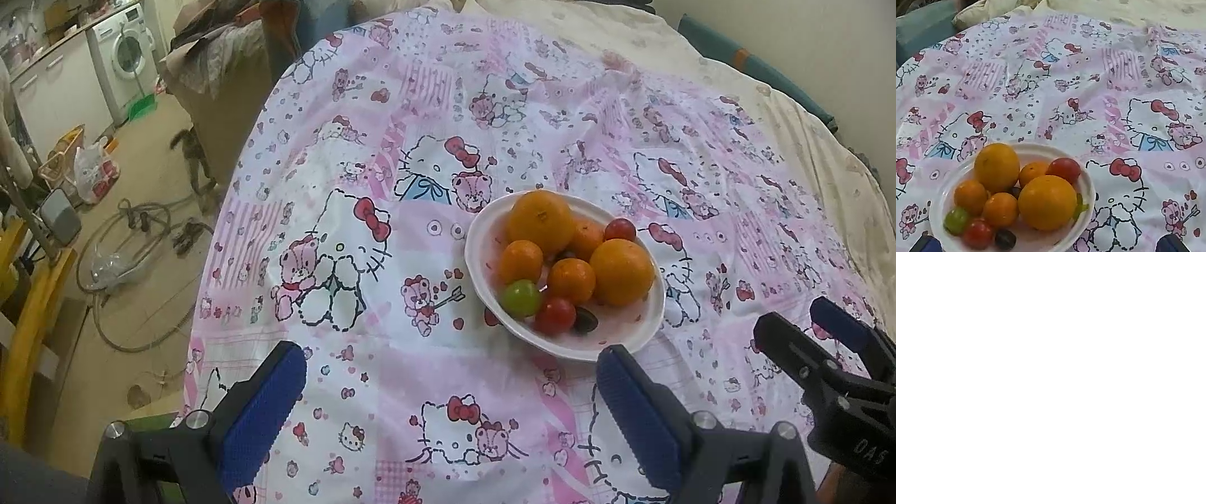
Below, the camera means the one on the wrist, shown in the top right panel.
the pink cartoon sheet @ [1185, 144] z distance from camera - 0.335 meters.
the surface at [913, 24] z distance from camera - 0.574 meters.
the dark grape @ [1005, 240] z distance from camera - 0.251 meters.
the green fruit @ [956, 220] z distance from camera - 0.262 meters.
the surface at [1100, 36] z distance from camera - 0.719 meters.
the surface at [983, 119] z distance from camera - 0.454 meters.
